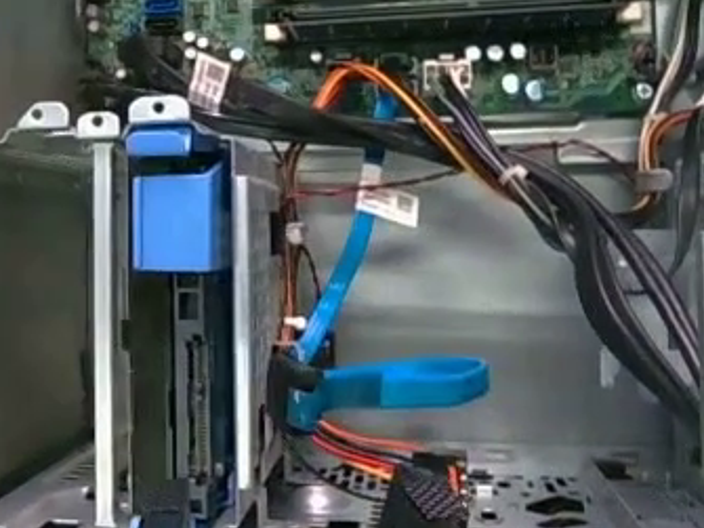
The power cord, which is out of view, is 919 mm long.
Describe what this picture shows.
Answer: The inside of an open computer case, with a green circuit board at the top, a metal drive cage holding a blue bracket on the left, and bundles of wires running across a grey metal panel.
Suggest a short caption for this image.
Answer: Wiring inside an open computer case
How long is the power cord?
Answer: 919 mm
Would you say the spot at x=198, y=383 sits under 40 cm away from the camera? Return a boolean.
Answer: True
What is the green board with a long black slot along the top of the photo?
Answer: A computer circuit board
